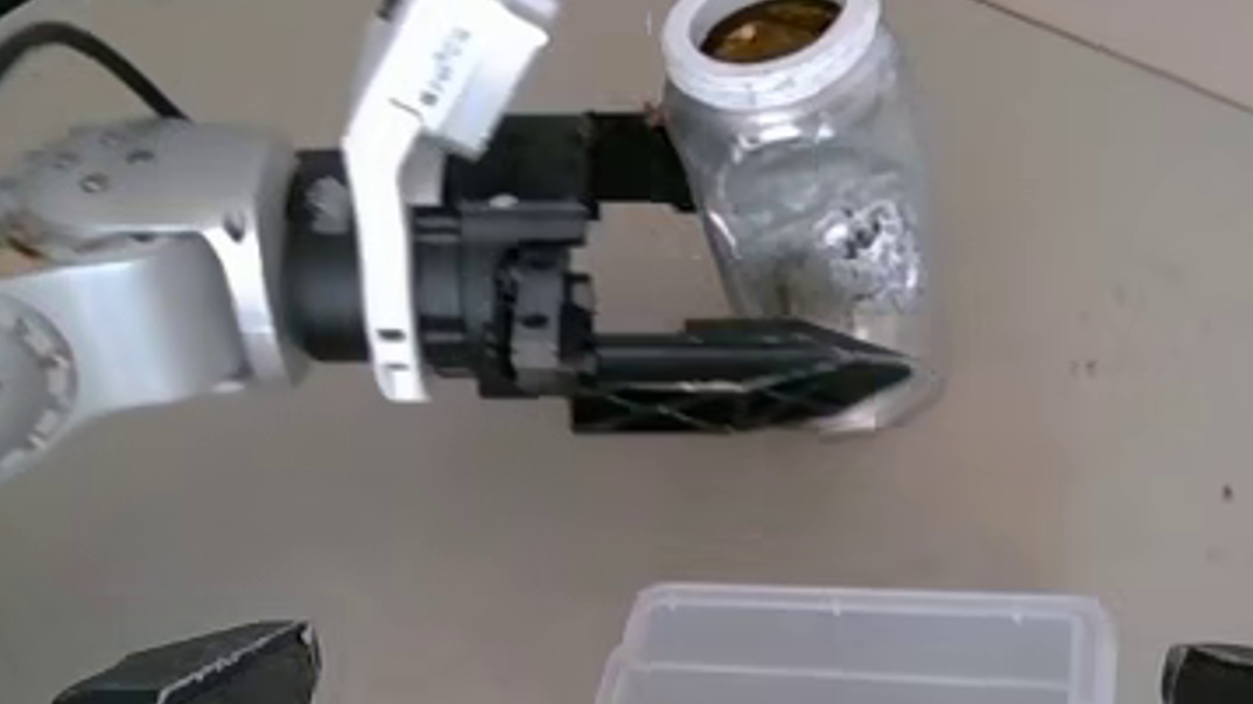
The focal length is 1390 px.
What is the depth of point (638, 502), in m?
0.376
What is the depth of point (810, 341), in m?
0.308
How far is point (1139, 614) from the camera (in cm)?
31.0
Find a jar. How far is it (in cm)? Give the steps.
Position in the image: (785, 85)
Edge pixels: (706, 213), (922, 170)
Size in the image = √((922 − 706)² + (213 − 170)²) = 220 px
Real size ≈ 5.2 cm
Depth = focal length × real size / size in the image = 1390 × 5.2 / 220 = 32.9 cm
